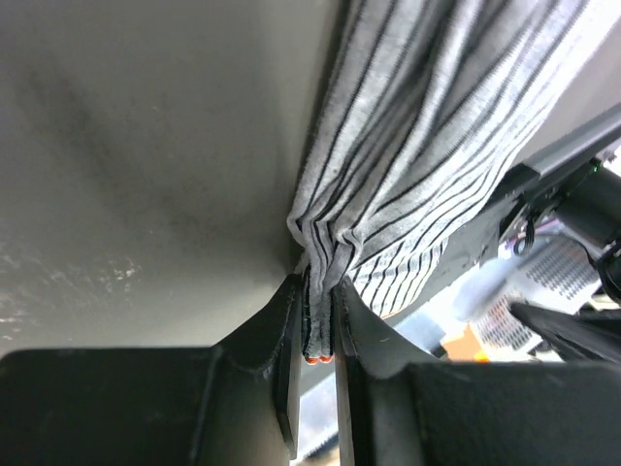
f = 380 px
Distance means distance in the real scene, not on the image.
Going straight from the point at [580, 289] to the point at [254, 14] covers 73 centimetres.
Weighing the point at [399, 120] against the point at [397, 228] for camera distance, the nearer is the point at [399, 120].
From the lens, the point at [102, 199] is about 8 centimetres away.
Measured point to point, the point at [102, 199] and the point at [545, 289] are 72 centimetres apart.
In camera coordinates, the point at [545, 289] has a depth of 64 centimetres.
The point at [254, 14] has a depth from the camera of 7 centimetres.
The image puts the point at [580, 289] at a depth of 63 centimetres.
